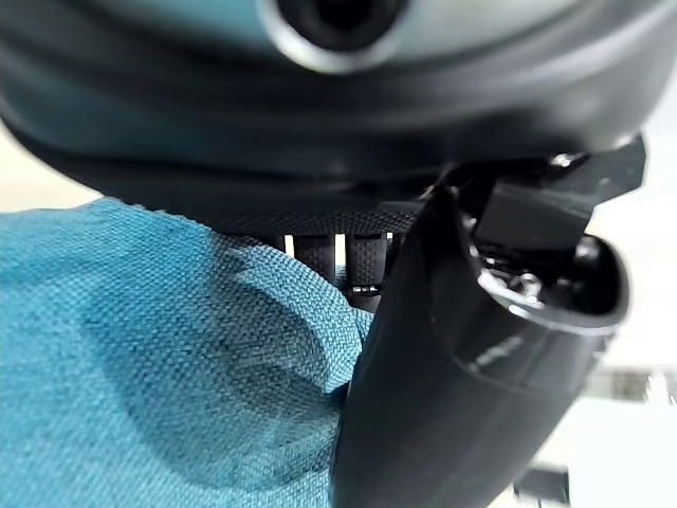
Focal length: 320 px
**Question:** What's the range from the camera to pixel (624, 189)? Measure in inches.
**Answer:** roughly 2.9 in

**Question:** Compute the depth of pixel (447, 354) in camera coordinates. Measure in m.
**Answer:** roughly 0.065 m

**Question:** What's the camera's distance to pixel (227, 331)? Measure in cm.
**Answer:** roughly 8.1 cm

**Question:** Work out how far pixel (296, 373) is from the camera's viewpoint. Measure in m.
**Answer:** roughly 0.084 m

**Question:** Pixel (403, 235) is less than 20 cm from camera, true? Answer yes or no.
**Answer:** yes

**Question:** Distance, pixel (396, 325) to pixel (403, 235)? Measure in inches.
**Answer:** roughly 1.0 in

